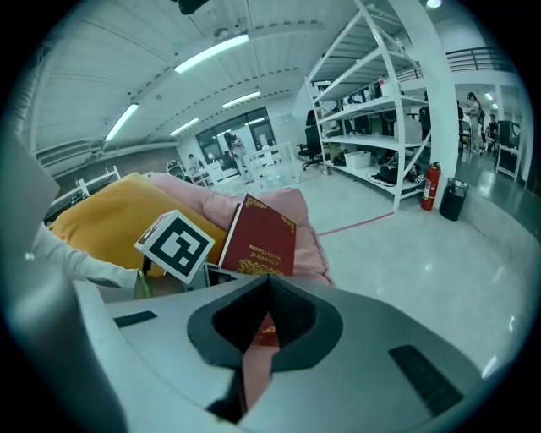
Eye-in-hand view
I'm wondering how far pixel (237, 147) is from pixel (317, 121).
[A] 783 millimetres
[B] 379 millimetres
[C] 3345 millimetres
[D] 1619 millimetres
[D] 1619 millimetres
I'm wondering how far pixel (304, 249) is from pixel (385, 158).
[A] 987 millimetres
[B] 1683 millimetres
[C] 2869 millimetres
[B] 1683 millimetres
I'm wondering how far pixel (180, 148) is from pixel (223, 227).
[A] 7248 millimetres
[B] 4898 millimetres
[B] 4898 millimetres
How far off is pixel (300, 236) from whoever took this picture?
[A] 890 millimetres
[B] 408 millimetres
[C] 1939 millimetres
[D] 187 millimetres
[B] 408 millimetres
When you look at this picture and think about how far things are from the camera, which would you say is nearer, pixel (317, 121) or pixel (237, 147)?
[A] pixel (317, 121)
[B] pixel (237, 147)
[A] pixel (317, 121)
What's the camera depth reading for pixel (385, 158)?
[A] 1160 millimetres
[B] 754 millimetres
[A] 1160 millimetres
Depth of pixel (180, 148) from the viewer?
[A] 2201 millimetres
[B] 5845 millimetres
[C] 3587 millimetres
[C] 3587 millimetres
